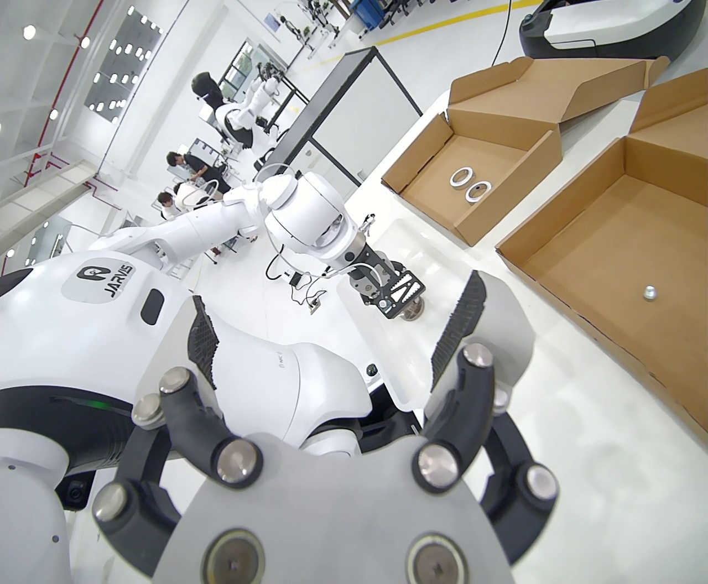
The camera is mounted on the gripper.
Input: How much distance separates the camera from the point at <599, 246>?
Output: 13.2 inches
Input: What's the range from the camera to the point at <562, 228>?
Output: 14.8 inches
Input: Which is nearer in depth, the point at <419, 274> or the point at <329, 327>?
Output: the point at <419, 274>
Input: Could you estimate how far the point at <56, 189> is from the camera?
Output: 182.5 inches
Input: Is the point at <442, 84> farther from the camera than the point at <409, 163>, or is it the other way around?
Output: the point at <442, 84>
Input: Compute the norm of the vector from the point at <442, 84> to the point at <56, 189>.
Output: 258.9 inches
